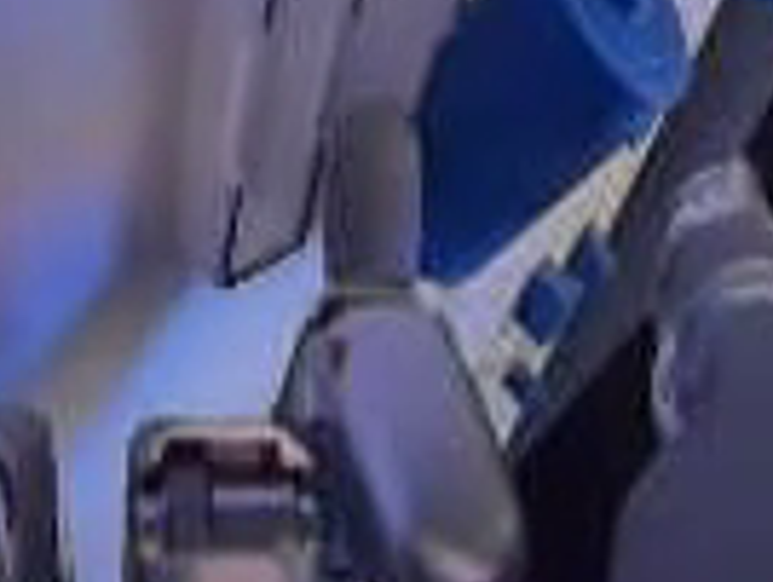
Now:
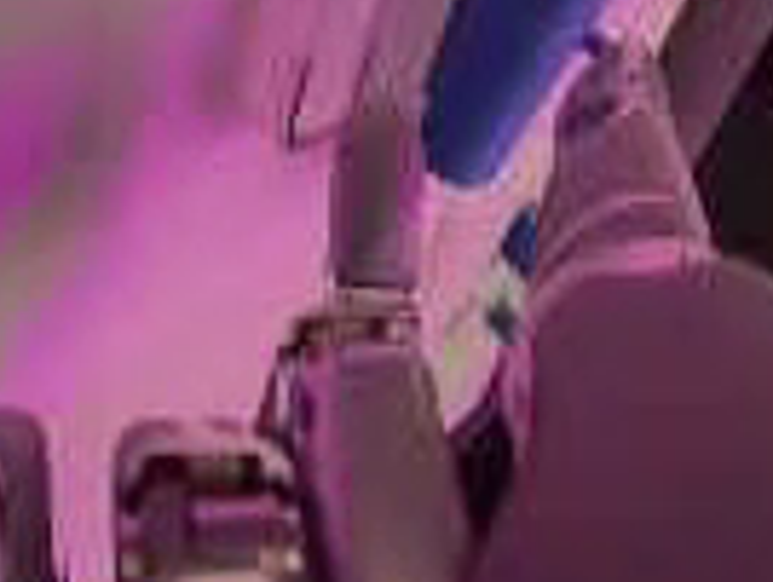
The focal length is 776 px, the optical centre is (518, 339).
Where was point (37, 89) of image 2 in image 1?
out of view
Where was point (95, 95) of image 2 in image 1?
out of view
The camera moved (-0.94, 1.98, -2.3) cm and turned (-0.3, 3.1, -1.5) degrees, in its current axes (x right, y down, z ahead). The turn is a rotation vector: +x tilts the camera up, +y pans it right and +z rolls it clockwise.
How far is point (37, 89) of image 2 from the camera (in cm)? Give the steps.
Same point in image 1: out of view, so can't triangulate
Depth by eye ≈ 9.7 cm
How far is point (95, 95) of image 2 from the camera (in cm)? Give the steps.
Same point in image 1: out of view, so can't triangulate
Depth by eye ≈ 10.7 cm
